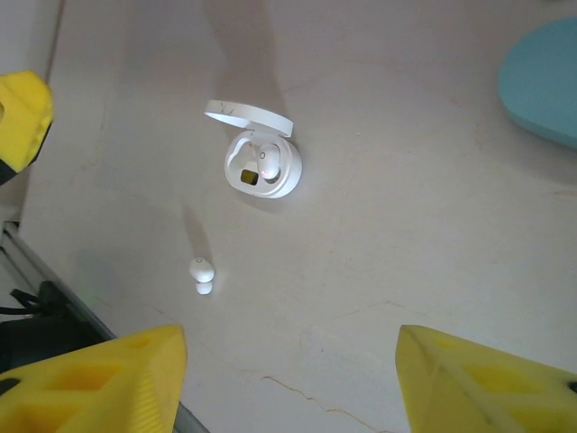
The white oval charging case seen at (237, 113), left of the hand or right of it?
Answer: Left
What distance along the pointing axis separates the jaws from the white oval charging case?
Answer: 0.129 m
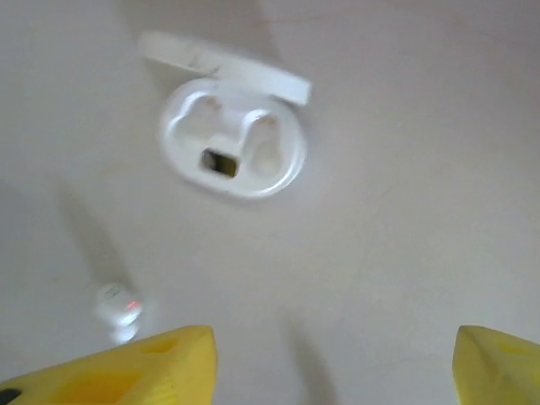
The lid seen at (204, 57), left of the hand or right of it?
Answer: Left
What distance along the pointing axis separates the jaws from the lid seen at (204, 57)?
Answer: 0.060 m
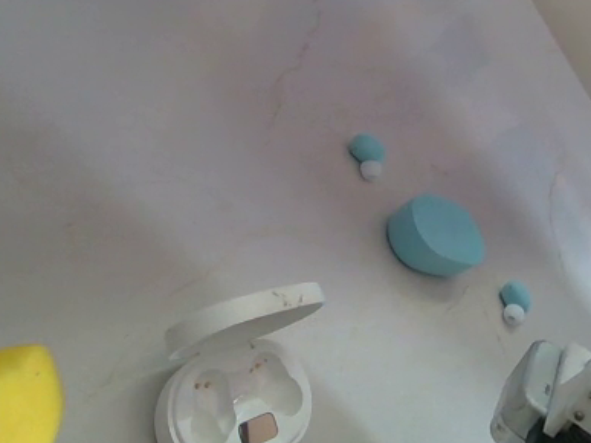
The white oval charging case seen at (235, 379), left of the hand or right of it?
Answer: Left
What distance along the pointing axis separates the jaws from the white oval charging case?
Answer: 0.084 m
